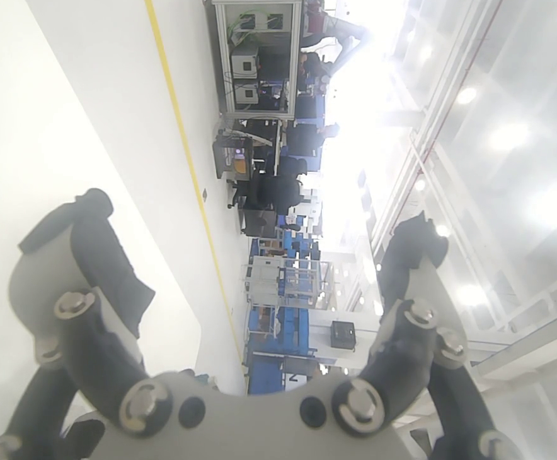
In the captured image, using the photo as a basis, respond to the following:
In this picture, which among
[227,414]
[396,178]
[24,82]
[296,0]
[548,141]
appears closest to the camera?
[227,414]

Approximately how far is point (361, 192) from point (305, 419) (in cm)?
749.4

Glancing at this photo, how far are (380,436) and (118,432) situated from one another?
0.190 feet

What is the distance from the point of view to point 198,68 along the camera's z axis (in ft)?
7.740

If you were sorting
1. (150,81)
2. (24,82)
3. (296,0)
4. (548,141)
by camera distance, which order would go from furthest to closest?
1. (548,141)
2. (296,0)
3. (150,81)
4. (24,82)

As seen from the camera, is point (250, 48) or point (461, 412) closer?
point (461, 412)

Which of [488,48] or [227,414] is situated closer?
[227,414]

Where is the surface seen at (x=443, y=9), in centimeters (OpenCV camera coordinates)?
(318.4, -430.4, 543.6)

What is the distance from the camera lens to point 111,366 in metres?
0.072

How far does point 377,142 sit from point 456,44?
2.192 metres

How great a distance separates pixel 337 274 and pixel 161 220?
18.321 feet

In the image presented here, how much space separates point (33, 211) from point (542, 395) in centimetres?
581.3

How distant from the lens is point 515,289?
4.331 meters

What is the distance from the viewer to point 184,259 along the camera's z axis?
2493 mm

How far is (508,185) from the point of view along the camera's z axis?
4.433 m

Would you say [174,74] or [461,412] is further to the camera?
[174,74]

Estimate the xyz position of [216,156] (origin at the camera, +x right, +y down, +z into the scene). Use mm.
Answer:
(-739, -872, 3162)

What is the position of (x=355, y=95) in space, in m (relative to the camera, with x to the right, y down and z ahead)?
(1.682, -3.019, 6.202)

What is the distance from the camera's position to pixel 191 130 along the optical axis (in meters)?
2.369

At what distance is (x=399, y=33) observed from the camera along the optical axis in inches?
247.33

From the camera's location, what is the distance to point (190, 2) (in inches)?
81.98

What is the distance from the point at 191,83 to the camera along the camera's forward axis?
2.261m

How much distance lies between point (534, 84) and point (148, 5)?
4.935 metres
